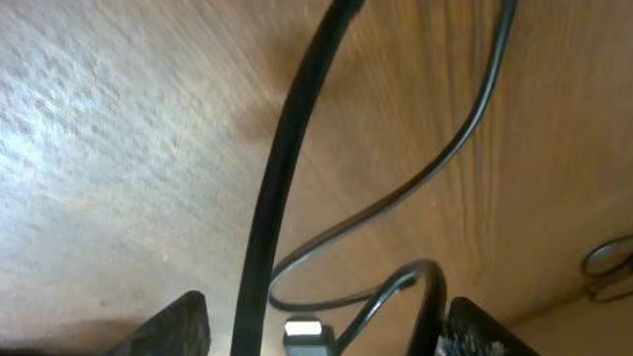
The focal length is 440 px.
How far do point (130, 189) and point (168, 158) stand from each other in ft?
0.088

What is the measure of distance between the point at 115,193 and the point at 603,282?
82.5cm

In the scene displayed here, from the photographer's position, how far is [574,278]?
64.1cm

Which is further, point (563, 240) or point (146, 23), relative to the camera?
point (563, 240)

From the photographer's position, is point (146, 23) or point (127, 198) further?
point (127, 198)

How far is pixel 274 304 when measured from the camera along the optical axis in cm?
37.0

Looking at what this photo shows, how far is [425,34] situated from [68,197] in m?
0.172

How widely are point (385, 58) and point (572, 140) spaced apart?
0.182 meters

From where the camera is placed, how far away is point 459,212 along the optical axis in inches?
12.98

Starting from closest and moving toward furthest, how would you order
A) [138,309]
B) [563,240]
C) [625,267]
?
[138,309] < [563,240] < [625,267]

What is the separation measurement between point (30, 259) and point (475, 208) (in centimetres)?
28.8

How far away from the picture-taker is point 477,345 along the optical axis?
78mm

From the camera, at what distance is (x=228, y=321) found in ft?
1.223

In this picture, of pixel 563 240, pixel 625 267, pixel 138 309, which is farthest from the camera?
pixel 625 267

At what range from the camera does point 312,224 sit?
28.1 cm

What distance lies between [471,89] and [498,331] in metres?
0.165

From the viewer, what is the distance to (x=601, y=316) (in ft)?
2.595

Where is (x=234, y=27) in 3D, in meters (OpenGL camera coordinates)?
(-0.029, 0.053, -0.153)

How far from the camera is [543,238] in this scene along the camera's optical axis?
0.441 metres

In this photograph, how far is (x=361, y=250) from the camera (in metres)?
0.333

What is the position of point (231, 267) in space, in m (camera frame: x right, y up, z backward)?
(-0.056, -0.060, -0.298)

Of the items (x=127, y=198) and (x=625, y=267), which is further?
(x=625, y=267)

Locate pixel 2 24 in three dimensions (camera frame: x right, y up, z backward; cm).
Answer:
(-9.3, 4.6, -13.2)
